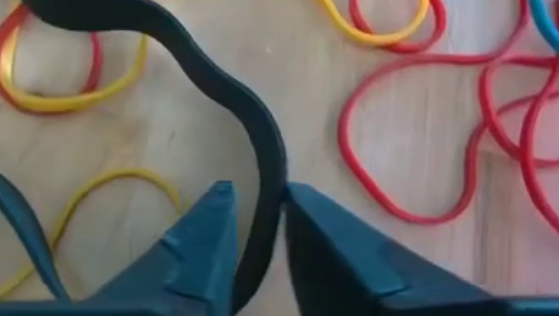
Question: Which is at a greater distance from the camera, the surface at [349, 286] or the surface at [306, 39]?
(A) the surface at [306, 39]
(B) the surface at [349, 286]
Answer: (A) the surface at [306, 39]

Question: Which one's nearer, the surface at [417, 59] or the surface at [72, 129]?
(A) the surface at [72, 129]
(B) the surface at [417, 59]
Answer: (A) the surface at [72, 129]

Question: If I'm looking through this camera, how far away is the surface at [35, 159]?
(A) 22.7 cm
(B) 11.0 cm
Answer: (B) 11.0 cm

